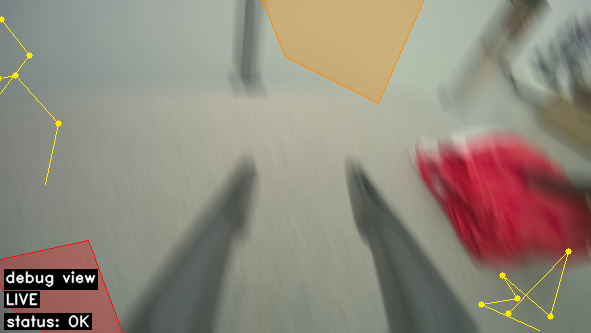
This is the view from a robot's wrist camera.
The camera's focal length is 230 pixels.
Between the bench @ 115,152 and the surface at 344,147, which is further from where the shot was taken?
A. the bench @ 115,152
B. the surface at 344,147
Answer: B
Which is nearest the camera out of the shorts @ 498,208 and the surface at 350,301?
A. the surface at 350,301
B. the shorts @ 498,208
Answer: A
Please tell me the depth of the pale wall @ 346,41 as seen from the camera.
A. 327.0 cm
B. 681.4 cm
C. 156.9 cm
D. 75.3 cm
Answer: D
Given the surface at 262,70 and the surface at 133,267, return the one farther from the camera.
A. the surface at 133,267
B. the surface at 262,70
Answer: B
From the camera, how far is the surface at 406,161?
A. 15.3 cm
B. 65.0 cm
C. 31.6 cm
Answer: C
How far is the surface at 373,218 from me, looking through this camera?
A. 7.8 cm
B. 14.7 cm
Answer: A
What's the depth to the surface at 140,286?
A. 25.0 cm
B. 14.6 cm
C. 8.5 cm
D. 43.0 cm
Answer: B
